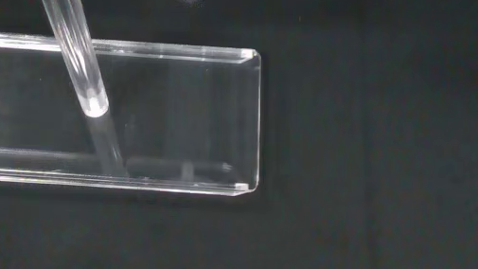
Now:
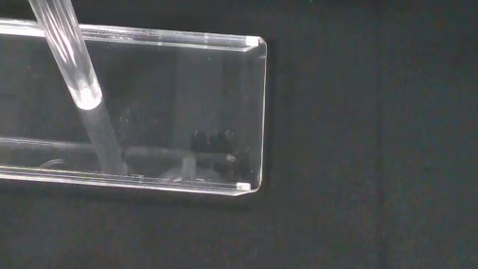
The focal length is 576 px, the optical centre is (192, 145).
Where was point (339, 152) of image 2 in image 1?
[329, 154]
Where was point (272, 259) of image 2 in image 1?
[268, 253]
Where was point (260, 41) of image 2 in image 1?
[255, 53]
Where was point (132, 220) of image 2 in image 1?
[137, 219]
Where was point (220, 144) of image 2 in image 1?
[218, 148]
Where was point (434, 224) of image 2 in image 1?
[418, 221]
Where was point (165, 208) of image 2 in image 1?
[168, 208]
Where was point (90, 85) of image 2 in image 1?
[98, 94]
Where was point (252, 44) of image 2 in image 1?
[247, 56]
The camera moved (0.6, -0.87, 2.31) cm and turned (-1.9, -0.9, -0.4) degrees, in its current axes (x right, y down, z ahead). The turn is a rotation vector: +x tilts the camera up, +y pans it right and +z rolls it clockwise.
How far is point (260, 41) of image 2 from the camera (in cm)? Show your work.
In image 1: (255, 53)
Lens distortion: small
Corrected for the turn = (255, 53) rotated by (1.9, 0.9, 0.4) degrees = (265, 34)
Disparity in y = 34 − 41 = -7 px, too small to triangulate
Estimated depth ≈ 34.6 cm
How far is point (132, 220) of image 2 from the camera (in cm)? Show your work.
In image 1: (137, 219)
Lens distortion: small
Corrected for the turn = (137, 219) rotated by (1.9, 0.9, 0.4) degrees = (146, 199)
Disparity in y = 199 − 220 = -21 px
Pixels from centre = 199 − 145 = 54 px
Depth = (focal length × move down − pixels from centre × move ahead) ÷ disparity = (576 × (-0.87) − 54 × 2.31) ÷ (-21) = (-501.12 − 124.74) ÷ (-21) = -625.86 ÷ (-21) = 29.8 cm
